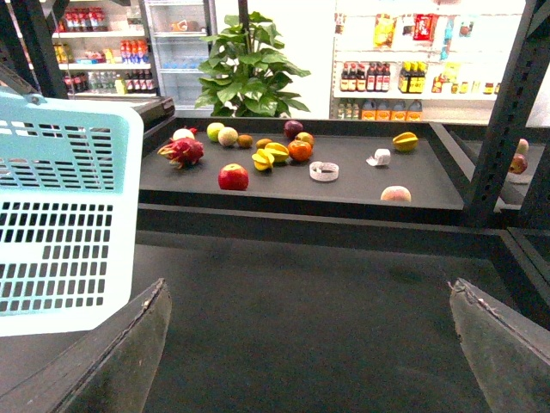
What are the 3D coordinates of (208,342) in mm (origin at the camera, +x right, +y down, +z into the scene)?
(-118, 231, 598)

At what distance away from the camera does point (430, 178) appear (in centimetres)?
114.6

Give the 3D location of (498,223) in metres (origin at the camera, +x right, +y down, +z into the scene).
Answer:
(0.562, 0.032, 0.857)

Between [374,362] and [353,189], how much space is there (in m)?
0.617

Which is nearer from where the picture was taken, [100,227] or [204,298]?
[100,227]

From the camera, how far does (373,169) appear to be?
120.5 cm

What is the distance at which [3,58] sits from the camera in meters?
0.753

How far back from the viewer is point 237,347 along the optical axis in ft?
1.938

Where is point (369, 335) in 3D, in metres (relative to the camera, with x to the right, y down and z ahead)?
(0.167, 0.222, 0.604)

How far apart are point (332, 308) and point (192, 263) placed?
32.6 cm

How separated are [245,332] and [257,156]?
721mm

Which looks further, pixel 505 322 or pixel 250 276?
pixel 250 276

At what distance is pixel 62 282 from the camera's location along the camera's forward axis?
53.9 centimetres

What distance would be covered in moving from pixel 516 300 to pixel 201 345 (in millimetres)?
602

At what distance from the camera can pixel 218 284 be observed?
721 mm

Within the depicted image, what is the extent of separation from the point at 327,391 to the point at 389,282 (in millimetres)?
281

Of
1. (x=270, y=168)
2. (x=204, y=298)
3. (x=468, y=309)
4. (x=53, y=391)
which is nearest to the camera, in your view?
(x=53, y=391)

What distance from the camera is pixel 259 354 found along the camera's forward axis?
57.8 centimetres

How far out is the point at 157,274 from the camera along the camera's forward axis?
2.410ft

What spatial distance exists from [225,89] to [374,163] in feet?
4.410

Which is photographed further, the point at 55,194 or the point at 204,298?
the point at 204,298

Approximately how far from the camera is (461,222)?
81.2cm

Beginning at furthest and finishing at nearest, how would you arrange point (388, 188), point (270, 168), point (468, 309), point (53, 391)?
1. point (270, 168)
2. point (388, 188)
3. point (468, 309)
4. point (53, 391)
